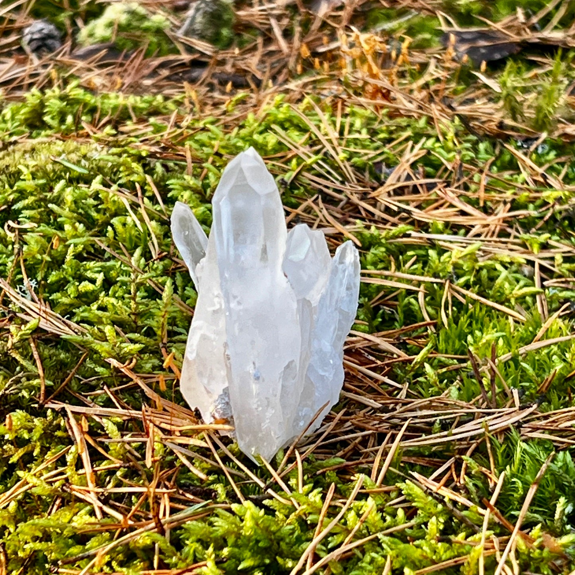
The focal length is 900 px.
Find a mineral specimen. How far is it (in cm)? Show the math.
Location: (263, 313)
Endpoints: (247, 150), (277, 449)
Apparent size = sqrt((277 - 247)**2 + (449 - 150)**2) = 301 px
Actual size ~ 11.3 cm
Depth = focal length * actual size / apparent size = 900 * 11.3 / 301 = 33.8 cm
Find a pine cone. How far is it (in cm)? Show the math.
Location: (41, 38)
Endpoints: (22, 38), (60, 37)
Apparent size = sqrt((60 - 22)**2 + (38 - 37)**2) = 38 px
Actual size ~ 2.7 cm
Depth = focal length * actual size / apparent size = 900 * 2.7 / 38 = 63.9 cm
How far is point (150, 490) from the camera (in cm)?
32.9
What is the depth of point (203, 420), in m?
0.349
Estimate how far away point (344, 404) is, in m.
0.366
